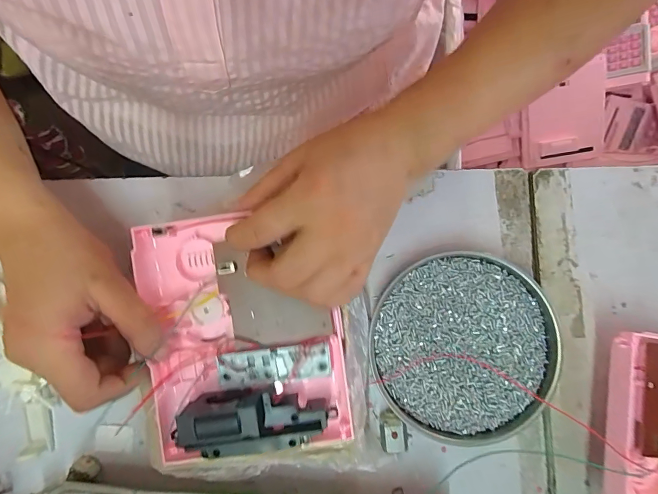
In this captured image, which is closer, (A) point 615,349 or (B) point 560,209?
(A) point 615,349

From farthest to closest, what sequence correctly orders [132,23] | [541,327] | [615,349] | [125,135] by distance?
[125,135]
[541,327]
[615,349]
[132,23]

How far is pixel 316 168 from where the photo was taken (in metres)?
0.226

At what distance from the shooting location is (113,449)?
0.306m

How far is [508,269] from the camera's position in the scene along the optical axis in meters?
0.294

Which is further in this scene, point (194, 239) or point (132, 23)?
point (194, 239)

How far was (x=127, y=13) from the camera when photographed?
0.194m

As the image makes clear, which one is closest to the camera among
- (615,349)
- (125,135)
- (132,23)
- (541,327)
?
(132,23)

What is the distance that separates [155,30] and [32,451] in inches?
12.25

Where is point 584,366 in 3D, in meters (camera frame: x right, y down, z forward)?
(0.194, 0.090, 0.298)

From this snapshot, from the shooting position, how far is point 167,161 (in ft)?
1.150

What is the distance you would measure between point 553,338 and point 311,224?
0.668 feet

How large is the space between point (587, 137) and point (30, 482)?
0.813 m

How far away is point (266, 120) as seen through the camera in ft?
1.177

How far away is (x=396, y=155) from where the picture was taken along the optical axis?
246mm

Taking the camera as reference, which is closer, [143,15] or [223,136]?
[143,15]

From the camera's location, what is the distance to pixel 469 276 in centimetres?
29.7

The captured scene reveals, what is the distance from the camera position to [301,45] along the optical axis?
0.225m

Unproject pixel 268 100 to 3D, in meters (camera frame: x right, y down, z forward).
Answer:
(-0.046, -0.113, 0.302)

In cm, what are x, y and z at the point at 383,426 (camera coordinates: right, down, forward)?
(4.1, 13.3, 29.2)

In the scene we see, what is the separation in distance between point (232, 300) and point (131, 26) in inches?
6.66

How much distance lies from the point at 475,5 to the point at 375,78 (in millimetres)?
530

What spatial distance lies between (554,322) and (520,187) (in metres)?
0.108
